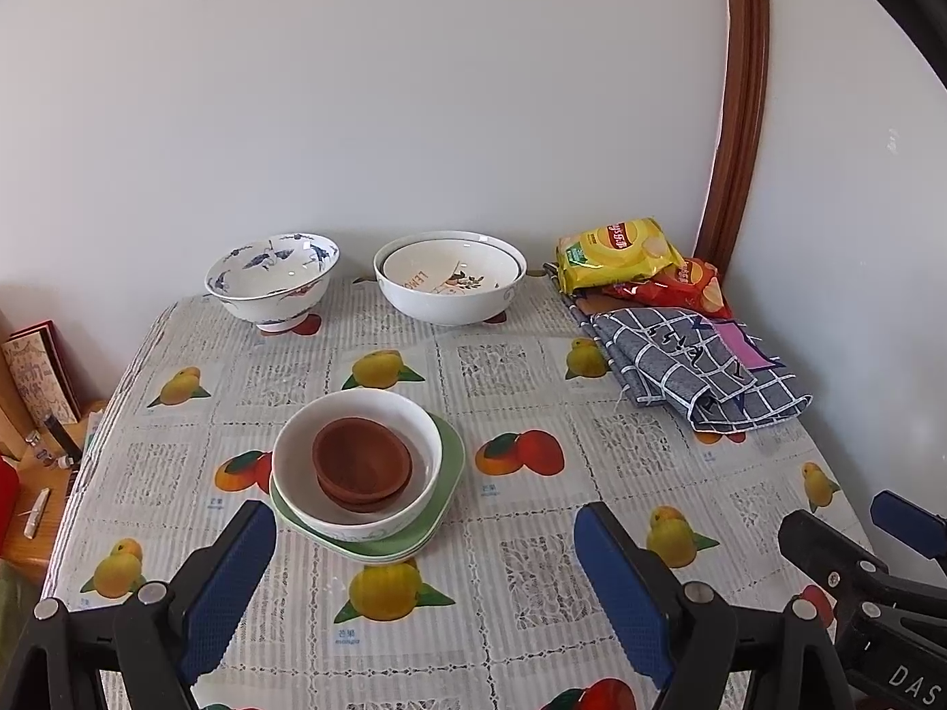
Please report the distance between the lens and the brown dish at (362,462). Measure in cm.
The camera is separated from the brown dish at (362,462) by 30.7 cm.
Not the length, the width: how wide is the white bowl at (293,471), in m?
The span of the white bowl at (293,471) from edge to edge is 0.122 m.
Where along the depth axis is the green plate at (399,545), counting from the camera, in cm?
In this image, the depth of the green plate at (399,545) is roughly 27.5 cm.
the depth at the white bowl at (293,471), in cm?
In camera coordinates, the white bowl at (293,471) has a depth of 29.2 cm.
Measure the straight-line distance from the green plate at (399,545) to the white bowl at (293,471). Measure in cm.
The estimated distance from the white bowl at (293,471) to the green plate at (399,545) is 9.3 cm.
